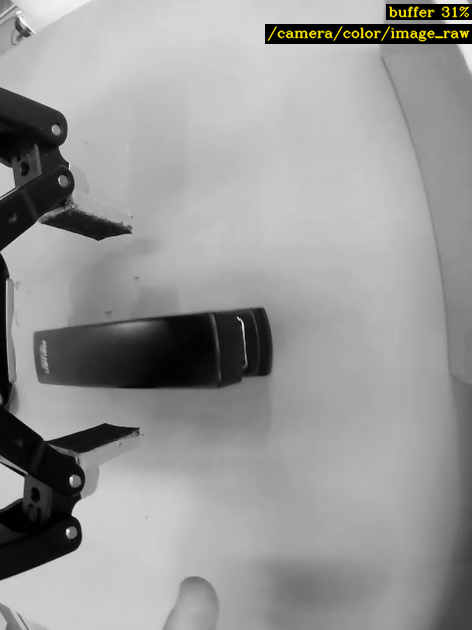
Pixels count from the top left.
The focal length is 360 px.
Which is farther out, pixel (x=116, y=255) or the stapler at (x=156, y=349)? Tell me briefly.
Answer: I think pixel (x=116, y=255).
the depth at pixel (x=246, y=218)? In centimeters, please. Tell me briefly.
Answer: About 17.4 cm from the camera.
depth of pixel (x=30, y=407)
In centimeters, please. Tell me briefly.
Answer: Estimated at 21.1 cm.
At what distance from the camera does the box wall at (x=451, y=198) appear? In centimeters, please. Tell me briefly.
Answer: The camera is 11.8 cm from the box wall at (x=451, y=198).
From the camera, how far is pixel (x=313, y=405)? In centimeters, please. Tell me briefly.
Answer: The camera is 16.4 cm from pixel (x=313, y=405).
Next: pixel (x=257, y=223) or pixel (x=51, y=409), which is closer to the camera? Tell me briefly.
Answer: Pixel (x=257, y=223) is nearer the lens.
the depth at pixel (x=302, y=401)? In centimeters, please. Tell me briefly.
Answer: Pixel (x=302, y=401) sits about 16.6 cm away.
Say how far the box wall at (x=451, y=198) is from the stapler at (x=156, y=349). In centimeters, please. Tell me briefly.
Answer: Approximately 13.2 cm.
